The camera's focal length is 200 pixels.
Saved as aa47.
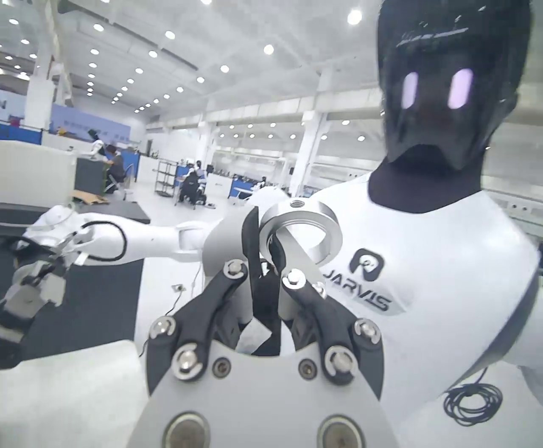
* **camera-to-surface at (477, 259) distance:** 180 millimetres.
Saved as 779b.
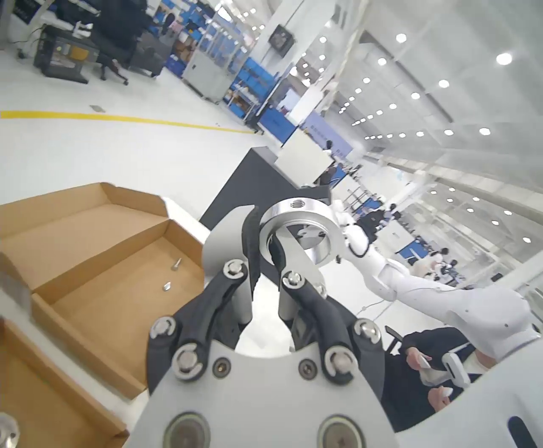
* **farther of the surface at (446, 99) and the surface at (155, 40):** The surface at (446, 99).
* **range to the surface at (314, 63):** 6206 millimetres.
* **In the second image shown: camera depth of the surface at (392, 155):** 7104 millimetres.
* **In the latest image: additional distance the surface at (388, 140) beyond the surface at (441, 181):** 1014 millimetres.
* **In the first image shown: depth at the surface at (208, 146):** 7219 millimetres.
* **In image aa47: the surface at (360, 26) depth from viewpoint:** 3741 millimetres.
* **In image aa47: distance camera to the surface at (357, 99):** 5330 millimetres.
